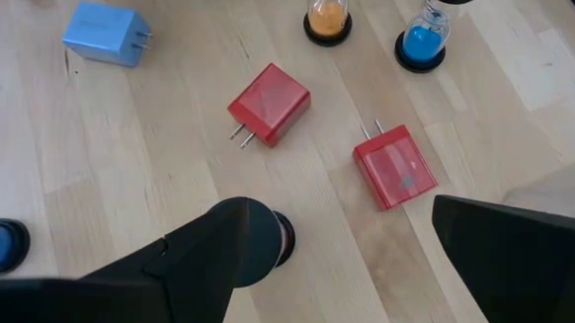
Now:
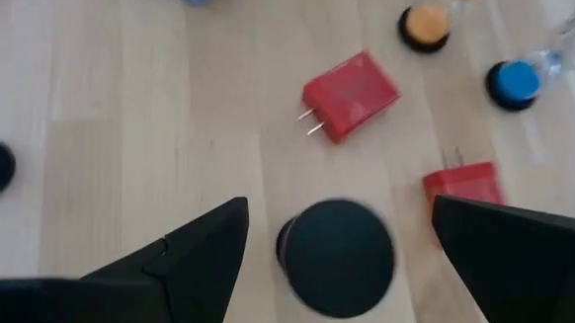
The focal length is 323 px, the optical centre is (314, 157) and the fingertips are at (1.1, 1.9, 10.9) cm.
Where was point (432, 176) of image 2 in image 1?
[355, 151]
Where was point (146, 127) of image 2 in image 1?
[117, 179]
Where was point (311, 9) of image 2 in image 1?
[227, 39]
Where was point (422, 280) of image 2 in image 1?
[370, 241]
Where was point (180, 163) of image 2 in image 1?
[150, 200]
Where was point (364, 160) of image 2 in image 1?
[298, 153]
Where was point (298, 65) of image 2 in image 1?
[226, 90]
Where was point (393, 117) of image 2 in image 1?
[317, 108]
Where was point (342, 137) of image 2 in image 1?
[270, 141]
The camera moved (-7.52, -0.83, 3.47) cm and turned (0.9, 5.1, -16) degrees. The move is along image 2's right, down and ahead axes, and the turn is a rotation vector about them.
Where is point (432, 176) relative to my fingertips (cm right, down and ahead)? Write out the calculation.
Same point in image 1: (355, 151)
Lens distortion: small
With the camera's turn undone = (355, 151) rotated by (-0.9, -5.1, 16) degrees = (326, 164)
Parallax in x = 326 - 432 = -106 px
Pixels from centre = 326 - 314 = 12 px
Depth = (focal length × move right - pixels from centre × move ahead) / parallax = (323 × (-7.52) - 12 × 3.47) / (-106) = (-2428.96 - 41.64) / (-106) = -2470.6 / (-106) = 23.3 cm
Right of the camera = (x - centre x) × depth / focal length = (432 - 314) × 23.3 / 323 = 8.5 cm
Down from the camera = (y - centre y) × depth / focal length = (176 - 157) × 23.3 / 323 = 1.4 cm
Offset = (right, down, depth) - fingertips = (8.5, 1.4, 23.3) - (1.1, 1.9, 10.9) = (7.4, -0.5, 12.4) cm
Is that point where the fingertips would close? no
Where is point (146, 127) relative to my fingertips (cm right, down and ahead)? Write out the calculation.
Same point in image 1: (117, 179)
Lens distortion: small
With the camera's turn undone = (117, 179) rotated by (-0.9, -5.1, 16) degrees = (77, 123)
Parallax in x = 77 - 146 = -69 px
Pixels from centre = 77 - 314 = -237 px
Depth = (focal length × move right - pixels from centre × move ahead) / parallax = (323 × (-7.52) - (-237) × 3.47) / (-69) = (-2428.96 - (-822.39)) / (-69) = -1606.57 / (-69) = 23.3 cm
Right of the camera = (x - centre x) × depth / focal length = (146 - 314) × 23.3 / 323 = -12.1 cm
Down from the camera = (y - centre y) × depth / focal length = (127 - 157) × 23.3 / 323 = -2.2 cm
Offset = (right, down, depth) - fingertips = (-12.1, -2.2, 23.3) - (1.1, 1.9, 10.9) = (-13.2, -4.1, 12.4) cm
Is that point where the fingertips would close? no
